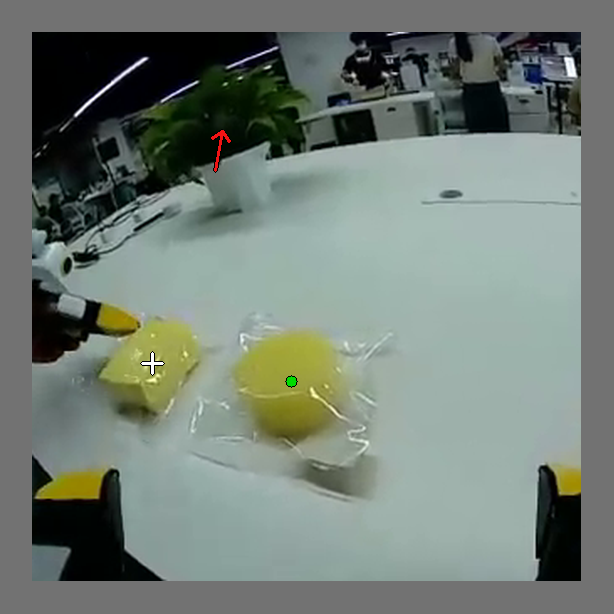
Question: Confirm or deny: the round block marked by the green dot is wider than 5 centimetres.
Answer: yes

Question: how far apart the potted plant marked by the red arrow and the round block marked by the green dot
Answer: The distance of the potted plant marked by the red arrow from the round block marked by the green dot is about 59.7 centimetres.

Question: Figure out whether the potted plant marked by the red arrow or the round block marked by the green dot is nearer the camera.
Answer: Looking at the round block marked by the green dot and the potted plant marked by the red arrow, the camera sits closer to the round block.

